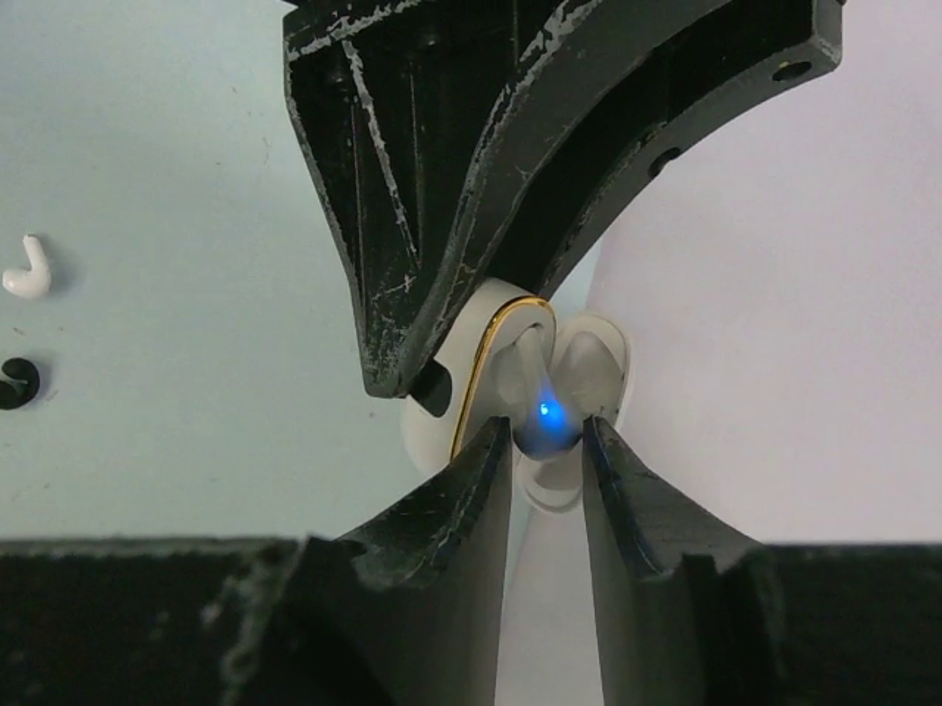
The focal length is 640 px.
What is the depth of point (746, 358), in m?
0.620
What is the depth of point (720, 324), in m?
0.644
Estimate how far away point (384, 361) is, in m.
0.151
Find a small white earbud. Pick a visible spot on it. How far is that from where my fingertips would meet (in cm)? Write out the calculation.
Where the fingertips would meet: at (546, 428), depth ≈ 14.9 cm
Small white earbud: at (25, 283), depth ≈ 31.7 cm
Ahead = object depth − fingertip depth = 31.7 − 14.9 = 16.8 cm
Right of the fingertips ≈ -26.4 cm
Down from the fingertips ≈ -5.4 cm
Straight-line distance = √(ahead² + right² + down²) = √(16.8² + (-26.4)² + (-5.4)²) = 31.8 cm
